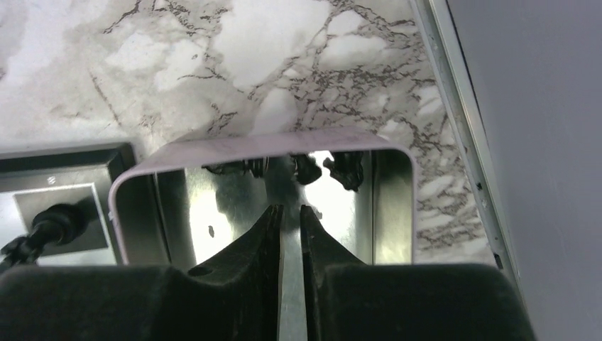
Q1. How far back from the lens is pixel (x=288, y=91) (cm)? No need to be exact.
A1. Close to 15 cm.

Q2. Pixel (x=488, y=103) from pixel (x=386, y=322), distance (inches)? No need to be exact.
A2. approx 9 in

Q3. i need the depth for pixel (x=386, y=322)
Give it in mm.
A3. 30 mm.

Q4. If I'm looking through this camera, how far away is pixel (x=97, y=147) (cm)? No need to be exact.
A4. About 14 cm.

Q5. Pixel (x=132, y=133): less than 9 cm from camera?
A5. No

